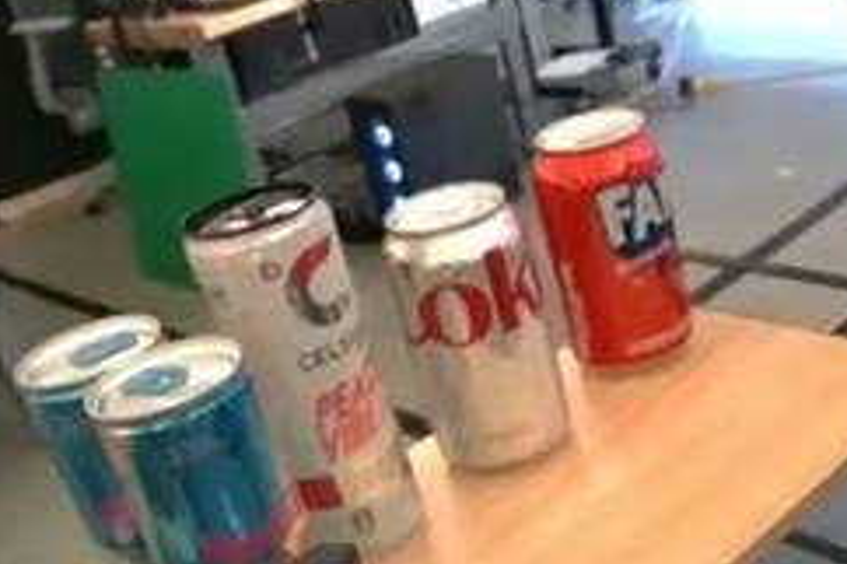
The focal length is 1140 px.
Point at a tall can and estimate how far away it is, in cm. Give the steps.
Location: (600, 197)
Edge pixels: (586, 113), (633, 360)
Size in the image = √((633 - 586)² + (360 - 113)²) = 251 px
Physical size ≈ 11.7 cm
Depth = focal length × physical size / size in the image = 1140 × 11.7 / 251 = 53.1 cm
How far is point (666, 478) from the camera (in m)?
0.479
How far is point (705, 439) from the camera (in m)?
0.498
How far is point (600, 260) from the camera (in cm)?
51.5
